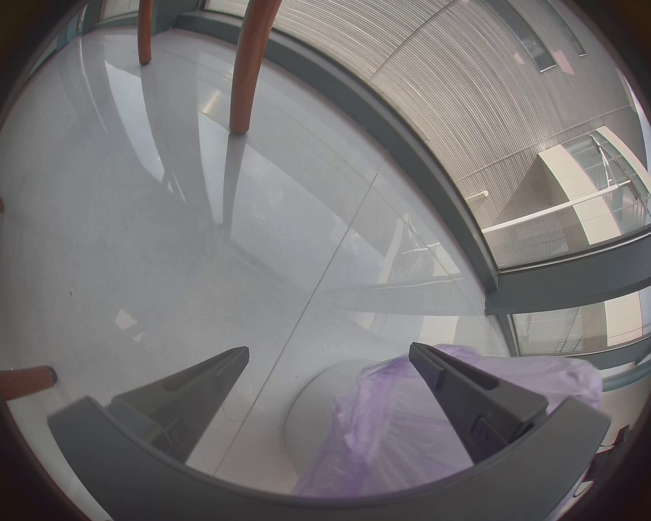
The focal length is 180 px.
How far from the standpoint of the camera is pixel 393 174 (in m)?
0.313

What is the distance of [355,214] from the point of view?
0.244 metres

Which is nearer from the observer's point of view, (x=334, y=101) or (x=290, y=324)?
(x=290, y=324)

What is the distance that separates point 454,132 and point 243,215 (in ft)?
1.504

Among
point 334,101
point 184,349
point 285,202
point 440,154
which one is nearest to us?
point 184,349

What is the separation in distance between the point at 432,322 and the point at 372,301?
0.562 feet

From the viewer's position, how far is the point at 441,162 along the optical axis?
13.62 inches

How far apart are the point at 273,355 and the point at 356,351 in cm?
10.6

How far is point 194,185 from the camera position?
14.9 cm

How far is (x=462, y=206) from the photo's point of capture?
1.200 feet

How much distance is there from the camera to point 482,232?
42.9 cm

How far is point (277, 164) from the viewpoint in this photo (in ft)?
0.651

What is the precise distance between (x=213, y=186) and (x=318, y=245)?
0.447ft

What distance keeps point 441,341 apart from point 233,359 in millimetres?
389

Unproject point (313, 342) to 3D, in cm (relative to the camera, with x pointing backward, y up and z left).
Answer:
(-18.4, -9.0, 1.4)

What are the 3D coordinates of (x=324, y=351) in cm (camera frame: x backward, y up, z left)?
(-18.8, -10.4, 0.3)

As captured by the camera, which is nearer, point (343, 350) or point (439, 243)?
point (343, 350)

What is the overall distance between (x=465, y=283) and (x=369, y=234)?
0.359m

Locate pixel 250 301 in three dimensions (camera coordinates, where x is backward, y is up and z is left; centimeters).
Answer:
(-16.1, -3.9, 7.4)

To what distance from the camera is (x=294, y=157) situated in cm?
21.2

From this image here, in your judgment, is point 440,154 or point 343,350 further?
point 440,154

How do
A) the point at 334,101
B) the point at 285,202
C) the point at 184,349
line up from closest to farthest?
1. the point at 184,349
2. the point at 285,202
3. the point at 334,101

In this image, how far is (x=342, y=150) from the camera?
25.8 cm
